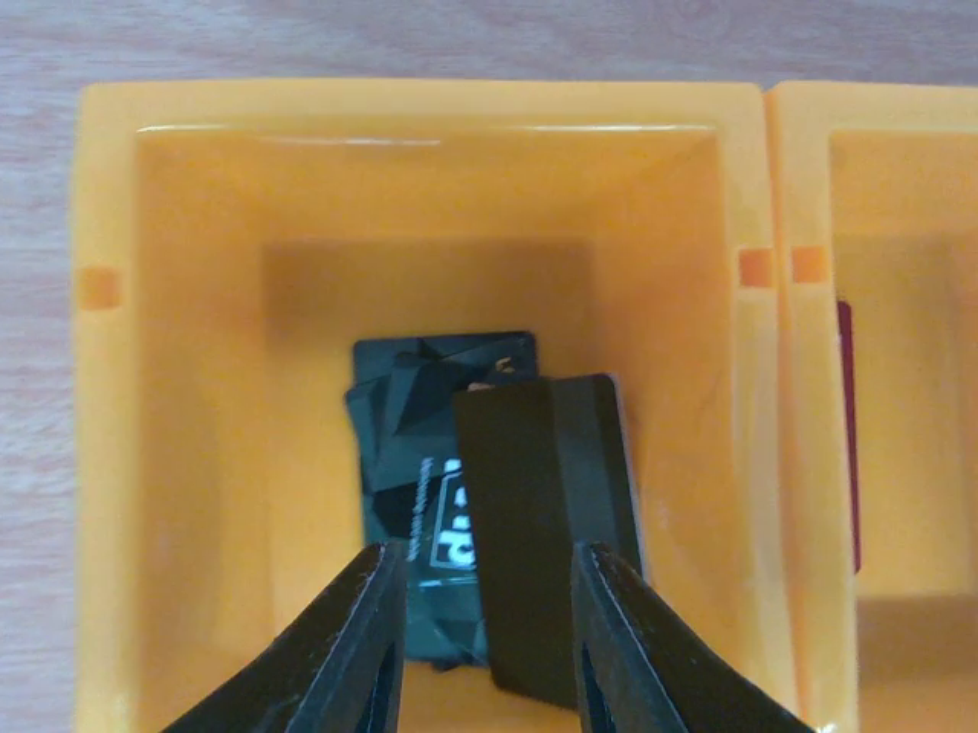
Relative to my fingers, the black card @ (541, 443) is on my right.
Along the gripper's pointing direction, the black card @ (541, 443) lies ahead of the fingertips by two inches.
